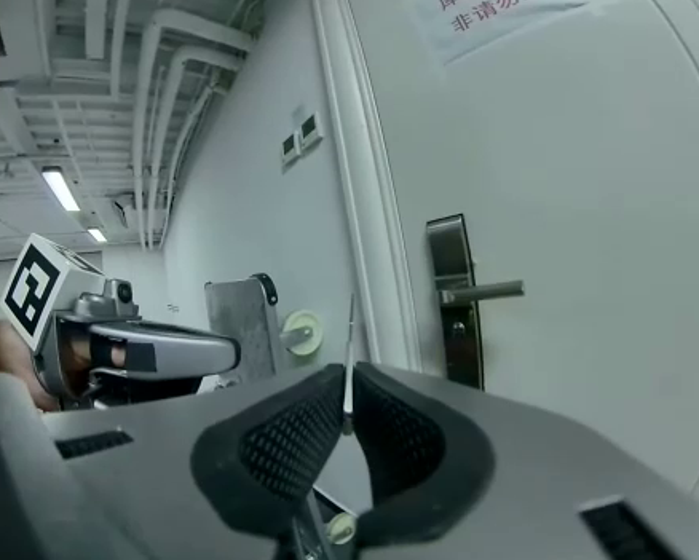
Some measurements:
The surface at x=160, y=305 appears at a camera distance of 4.117 meters.
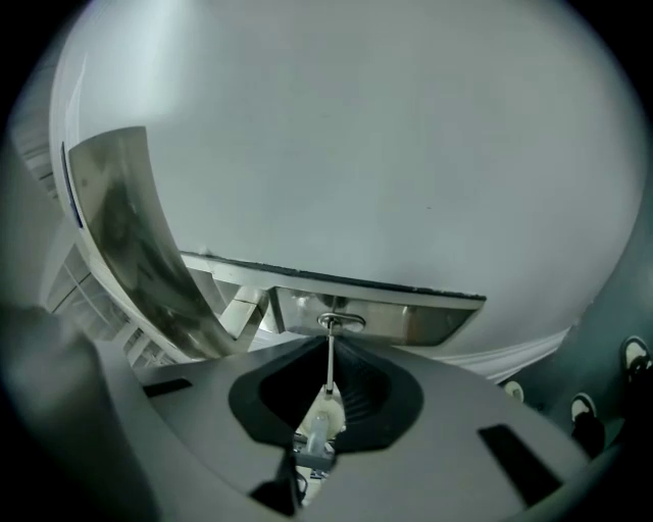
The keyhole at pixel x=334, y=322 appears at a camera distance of 0.131 meters.
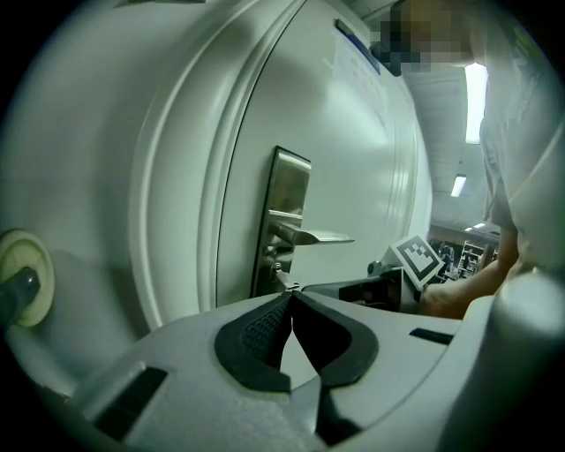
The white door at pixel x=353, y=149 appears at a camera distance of 0.283 meters.
